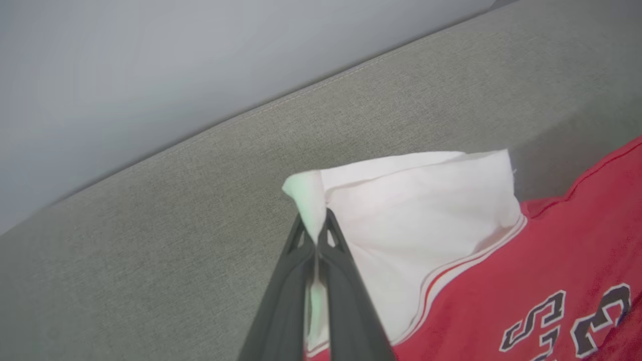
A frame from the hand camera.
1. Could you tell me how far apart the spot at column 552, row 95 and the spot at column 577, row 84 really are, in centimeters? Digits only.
4.6
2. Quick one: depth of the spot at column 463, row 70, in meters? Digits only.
0.271
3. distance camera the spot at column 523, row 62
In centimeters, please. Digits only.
28.1
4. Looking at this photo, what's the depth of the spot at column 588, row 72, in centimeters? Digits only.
28.6
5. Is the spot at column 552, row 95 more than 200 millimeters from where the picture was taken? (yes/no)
yes
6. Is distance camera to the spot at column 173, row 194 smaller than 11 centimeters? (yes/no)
no
